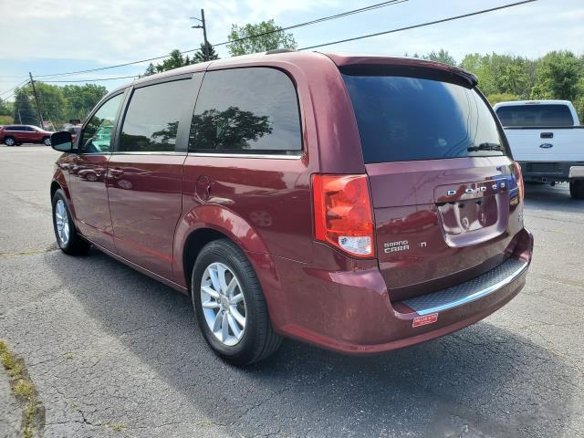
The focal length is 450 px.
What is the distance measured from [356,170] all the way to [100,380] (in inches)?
73.5

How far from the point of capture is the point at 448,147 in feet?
7.99

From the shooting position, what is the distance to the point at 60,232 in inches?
204

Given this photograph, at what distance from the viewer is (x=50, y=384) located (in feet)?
8.25

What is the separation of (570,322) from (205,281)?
2.66 m

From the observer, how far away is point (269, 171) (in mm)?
2314

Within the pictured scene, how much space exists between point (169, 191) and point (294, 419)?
1.64 meters

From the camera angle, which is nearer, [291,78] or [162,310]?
[291,78]

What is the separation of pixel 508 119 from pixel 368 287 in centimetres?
959

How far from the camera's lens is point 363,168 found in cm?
206

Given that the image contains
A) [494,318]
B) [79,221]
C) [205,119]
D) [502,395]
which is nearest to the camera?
[502,395]

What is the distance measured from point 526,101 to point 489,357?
28.5ft

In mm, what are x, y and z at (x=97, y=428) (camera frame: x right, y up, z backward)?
(-935, -1005, -2162)

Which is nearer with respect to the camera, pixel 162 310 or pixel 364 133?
pixel 364 133

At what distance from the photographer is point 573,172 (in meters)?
7.91

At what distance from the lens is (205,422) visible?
2.21 m

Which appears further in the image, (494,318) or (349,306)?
(494,318)

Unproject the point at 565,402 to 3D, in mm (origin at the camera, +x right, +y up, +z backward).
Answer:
(1432, -964, -2361)

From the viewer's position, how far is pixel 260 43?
75.4 metres

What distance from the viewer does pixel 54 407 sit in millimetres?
2312

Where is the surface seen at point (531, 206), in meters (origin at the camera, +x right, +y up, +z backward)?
(4.38, 0.23, -8.24)

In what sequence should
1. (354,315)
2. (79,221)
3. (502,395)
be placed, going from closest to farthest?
(354,315) → (502,395) → (79,221)

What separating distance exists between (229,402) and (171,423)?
1.03 feet
